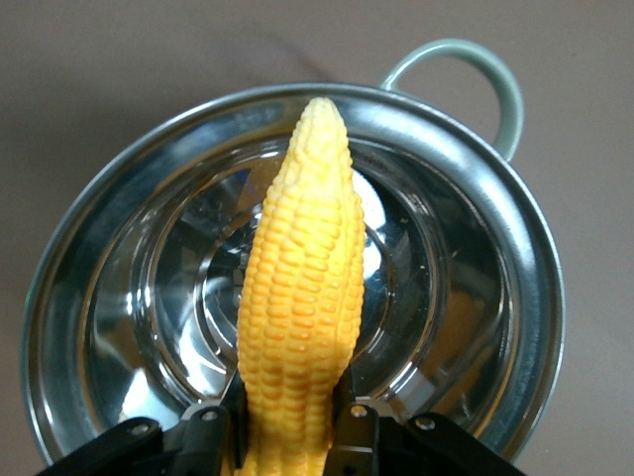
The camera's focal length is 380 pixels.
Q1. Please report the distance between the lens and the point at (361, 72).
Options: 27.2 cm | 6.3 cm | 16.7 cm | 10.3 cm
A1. 27.2 cm

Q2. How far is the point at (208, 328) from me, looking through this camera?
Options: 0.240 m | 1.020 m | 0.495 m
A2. 0.240 m

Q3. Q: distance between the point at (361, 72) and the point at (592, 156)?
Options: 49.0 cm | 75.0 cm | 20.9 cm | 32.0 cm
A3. 20.9 cm

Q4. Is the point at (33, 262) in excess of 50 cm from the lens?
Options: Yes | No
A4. No

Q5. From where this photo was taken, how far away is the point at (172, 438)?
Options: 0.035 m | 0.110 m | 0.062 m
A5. 0.110 m

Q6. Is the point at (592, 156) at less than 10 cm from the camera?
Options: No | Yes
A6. No

